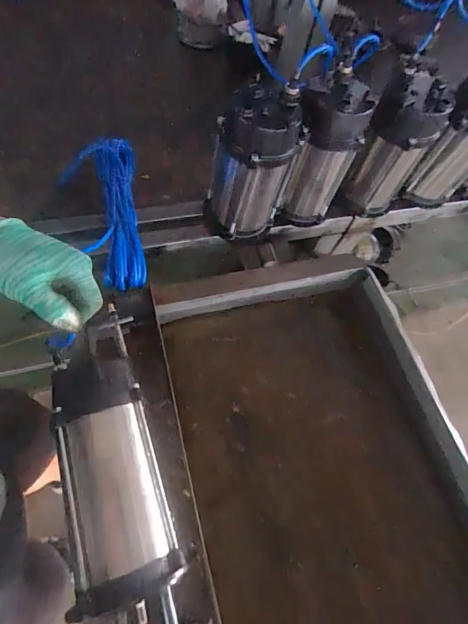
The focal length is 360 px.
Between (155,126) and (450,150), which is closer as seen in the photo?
(450,150)

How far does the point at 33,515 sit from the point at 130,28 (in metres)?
1.449

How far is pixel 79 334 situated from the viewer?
529 millimetres

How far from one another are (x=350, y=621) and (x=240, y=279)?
0.591 metres

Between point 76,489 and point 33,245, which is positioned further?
point 76,489

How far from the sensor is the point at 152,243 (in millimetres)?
682

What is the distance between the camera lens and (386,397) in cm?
72.0

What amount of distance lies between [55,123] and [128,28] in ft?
1.203

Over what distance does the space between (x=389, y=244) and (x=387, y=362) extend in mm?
882

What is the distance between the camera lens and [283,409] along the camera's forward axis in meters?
0.707

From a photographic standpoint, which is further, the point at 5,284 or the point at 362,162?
the point at 362,162

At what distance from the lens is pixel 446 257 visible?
1.922 m

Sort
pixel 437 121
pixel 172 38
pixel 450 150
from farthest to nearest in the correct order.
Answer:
pixel 172 38 → pixel 450 150 → pixel 437 121

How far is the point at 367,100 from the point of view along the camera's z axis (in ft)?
1.799

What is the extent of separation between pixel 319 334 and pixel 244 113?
451mm

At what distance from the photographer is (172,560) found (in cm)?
40.8

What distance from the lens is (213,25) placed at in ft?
3.152

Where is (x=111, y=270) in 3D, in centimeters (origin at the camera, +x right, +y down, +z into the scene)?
(-21.2, -7.6, 61.0)

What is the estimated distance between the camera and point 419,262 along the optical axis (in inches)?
78.04

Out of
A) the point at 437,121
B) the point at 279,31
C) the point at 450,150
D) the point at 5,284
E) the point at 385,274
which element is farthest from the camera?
the point at 385,274

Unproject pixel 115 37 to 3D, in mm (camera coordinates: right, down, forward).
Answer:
(-360, -832, 1003)

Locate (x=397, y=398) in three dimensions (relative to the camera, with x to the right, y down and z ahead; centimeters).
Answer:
(30.6, 15.7, 71.5)

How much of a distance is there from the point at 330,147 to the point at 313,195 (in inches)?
4.31
